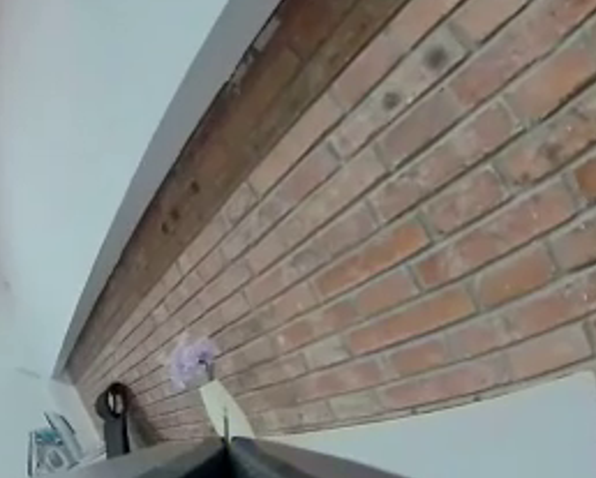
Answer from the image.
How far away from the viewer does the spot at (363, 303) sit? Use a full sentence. The distance from the camera to the spot at (363, 303) is 60.3 cm.
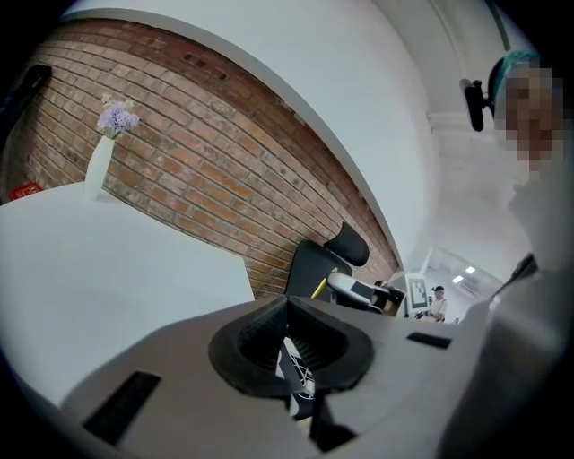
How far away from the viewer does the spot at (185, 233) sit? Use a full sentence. The distance from the camera to the spot at (185, 233) is 50.1 cm.
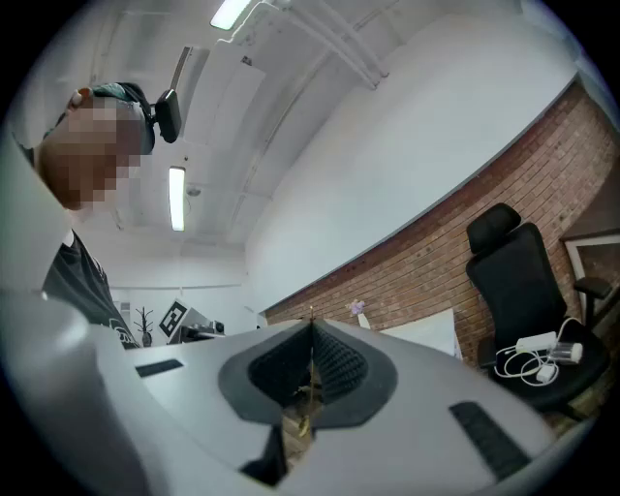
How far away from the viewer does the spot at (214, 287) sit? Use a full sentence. The distance from the camera to the spot at (214, 287) is 267.7 cm.
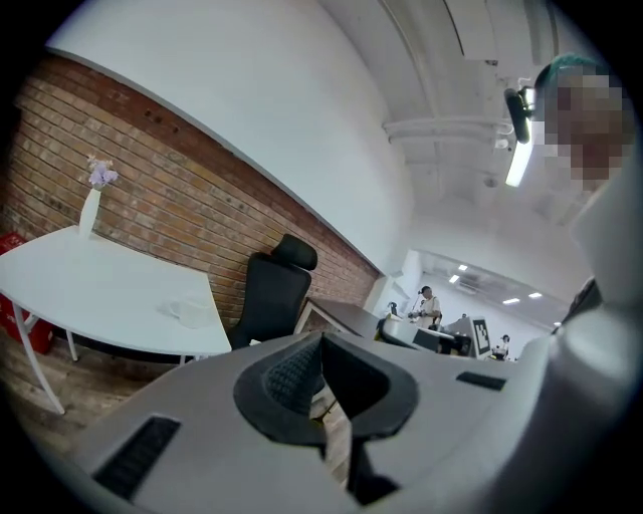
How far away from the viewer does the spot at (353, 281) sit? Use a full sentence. The distance from the camera to the spot at (353, 281) is 212.1 cm.
